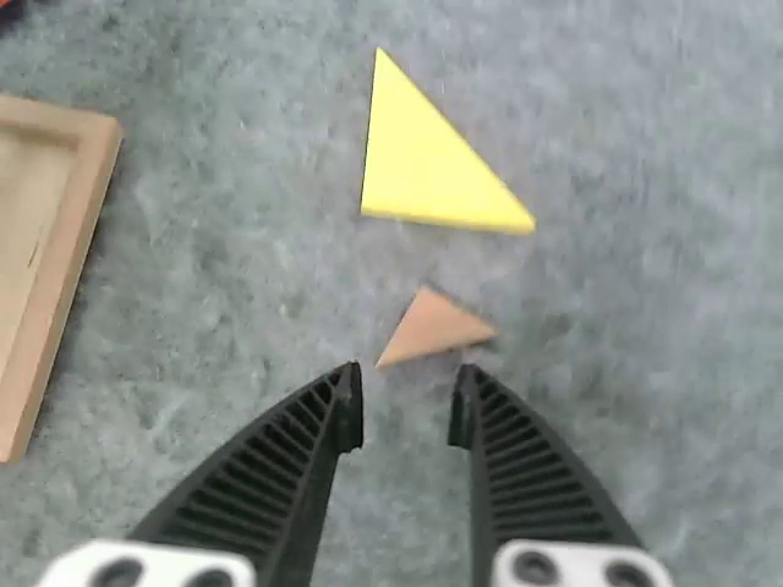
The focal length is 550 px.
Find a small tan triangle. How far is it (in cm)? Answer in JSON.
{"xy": [431, 328], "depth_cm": 20.7}
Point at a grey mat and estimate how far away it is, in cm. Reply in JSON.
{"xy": [673, 122], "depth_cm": 24.8}
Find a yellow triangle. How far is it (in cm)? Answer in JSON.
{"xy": [422, 165], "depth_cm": 22.2}
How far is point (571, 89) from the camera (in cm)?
24.6
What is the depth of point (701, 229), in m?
0.24
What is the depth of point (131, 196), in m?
0.21
